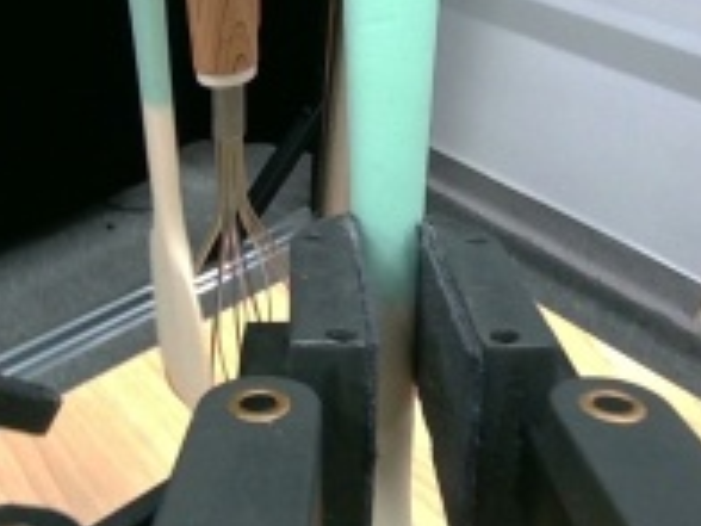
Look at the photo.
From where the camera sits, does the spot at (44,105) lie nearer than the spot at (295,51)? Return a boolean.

True

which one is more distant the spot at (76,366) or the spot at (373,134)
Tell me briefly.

Looks like the spot at (76,366).

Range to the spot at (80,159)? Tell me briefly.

Roughly 4.9 feet from the viewpoint.

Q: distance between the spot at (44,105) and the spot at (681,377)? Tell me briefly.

I'd say 4.1 feet.

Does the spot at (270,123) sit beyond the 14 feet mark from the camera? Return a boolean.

False

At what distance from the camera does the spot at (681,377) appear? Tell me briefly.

It's roughly 4.6 feet from the lens.

